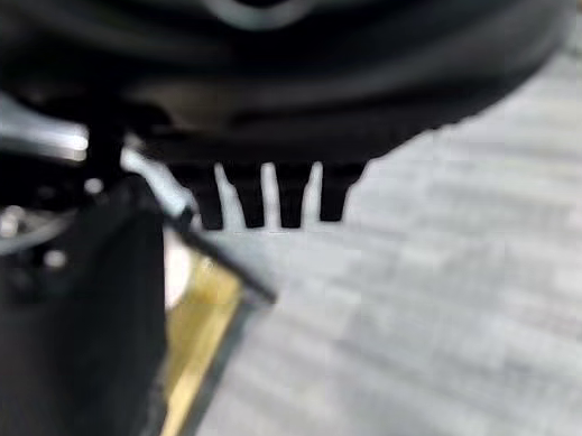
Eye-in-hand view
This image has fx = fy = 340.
Depth to the spot at pixel (x=88, y=358), please. 6.6 cm.
Give me the range from the camera to the spot at pixel (x=94, y=327). 6.6 cm.
I need to know which is nearer the camera, the spot at pixel (x=561, y=73) or the spot at pixel (x=89, y=151). The spot at pixel (x=89, y=151).
How far from the camera would you say the spot at pixel (x=72, y=377) is? 6.4 cm.
